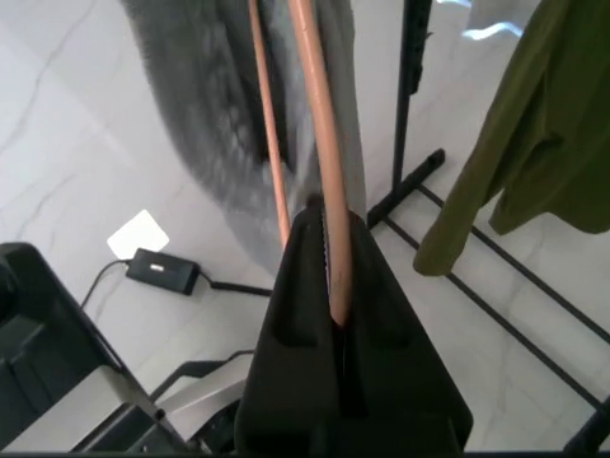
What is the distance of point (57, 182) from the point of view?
1387 millimetres

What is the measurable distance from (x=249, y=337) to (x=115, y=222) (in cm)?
59.2

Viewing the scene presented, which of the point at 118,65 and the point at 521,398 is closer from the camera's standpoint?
the point at 521,398

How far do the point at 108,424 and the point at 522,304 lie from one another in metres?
1.009

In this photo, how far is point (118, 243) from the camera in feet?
4.173

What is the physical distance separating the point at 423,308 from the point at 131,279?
0.832m

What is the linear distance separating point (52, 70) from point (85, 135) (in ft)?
1.301

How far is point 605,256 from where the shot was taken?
1077 millimetres

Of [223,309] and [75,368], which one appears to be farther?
[223,309]

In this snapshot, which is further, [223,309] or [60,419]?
[223,309]

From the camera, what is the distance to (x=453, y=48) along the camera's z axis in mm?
1409

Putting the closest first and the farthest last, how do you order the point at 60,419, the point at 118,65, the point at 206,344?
the point at 60,419
the point at 206,344
the point at 118,65

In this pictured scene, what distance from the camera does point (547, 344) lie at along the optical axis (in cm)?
102.4

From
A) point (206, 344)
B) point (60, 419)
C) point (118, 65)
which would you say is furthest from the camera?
point (118, 65)

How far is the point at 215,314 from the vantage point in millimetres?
1156

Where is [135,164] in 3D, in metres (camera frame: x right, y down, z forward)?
(-0.583, -0.221, 1.383)

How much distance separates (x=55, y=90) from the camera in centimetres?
155.4

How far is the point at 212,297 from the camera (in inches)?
46.32

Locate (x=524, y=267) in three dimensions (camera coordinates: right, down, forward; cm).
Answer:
(57.4, 10.2, 108.9)

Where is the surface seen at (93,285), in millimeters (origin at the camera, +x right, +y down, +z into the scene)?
(-647, 173, 1225)

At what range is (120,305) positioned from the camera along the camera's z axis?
119.4 cm

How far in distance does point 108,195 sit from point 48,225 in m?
0.220

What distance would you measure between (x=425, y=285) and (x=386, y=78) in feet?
2.340
